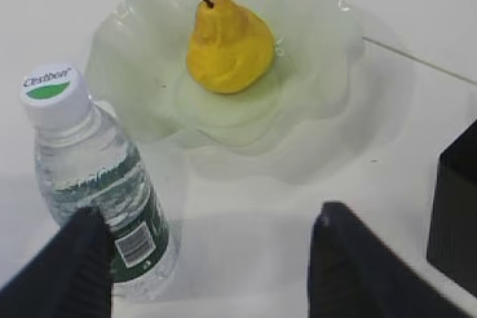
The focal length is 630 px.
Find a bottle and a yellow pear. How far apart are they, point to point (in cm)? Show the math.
Bottle: at (87, 162), depth ≈ 33.3 cm
Yellow pear: at (230, 43), depth ≈ 49.2 cm
Difference across the image ≈ 10.9 cm
Depth difference = 49.2 - 33.3 = 15.9 cm
Straight-line distance = sqrt(difference across the image^2 + depth difference^2) = sqrt(10.9^2 + 15.9^2) = 19.3 cm
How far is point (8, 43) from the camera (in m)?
0.645
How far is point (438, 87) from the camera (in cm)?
50.3
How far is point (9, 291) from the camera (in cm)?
8.7
